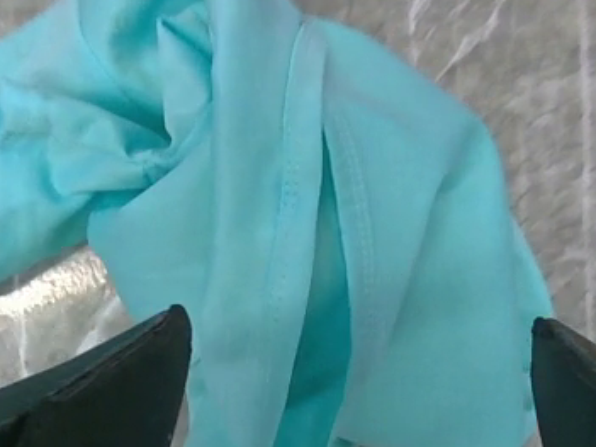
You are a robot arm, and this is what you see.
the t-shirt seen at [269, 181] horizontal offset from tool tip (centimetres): left: 3.4
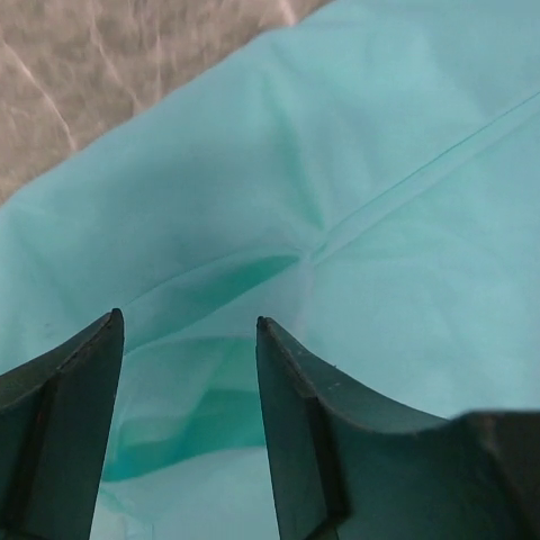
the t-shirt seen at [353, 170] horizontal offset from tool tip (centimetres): right: 8.0
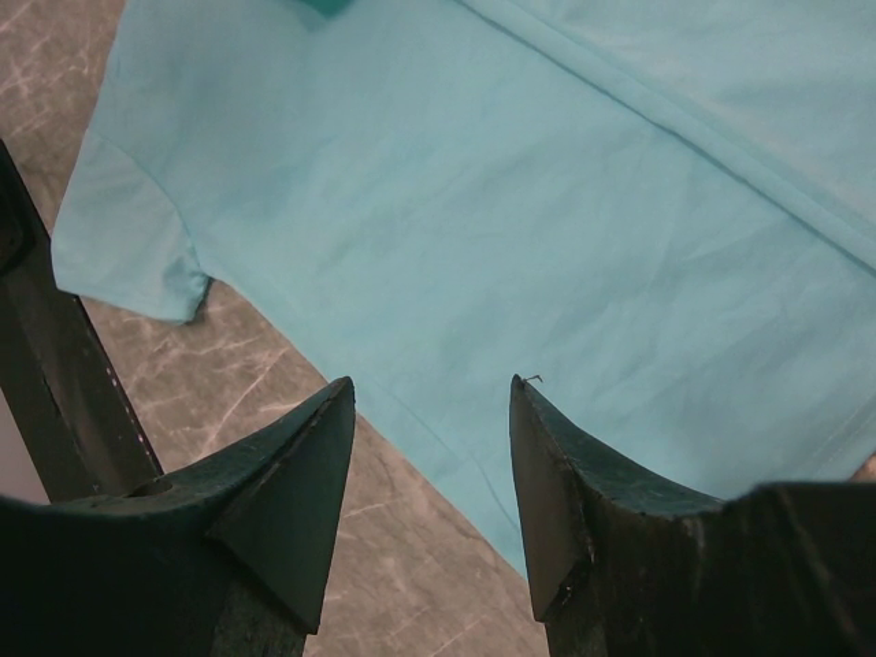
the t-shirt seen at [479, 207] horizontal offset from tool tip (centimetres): right: 2.2
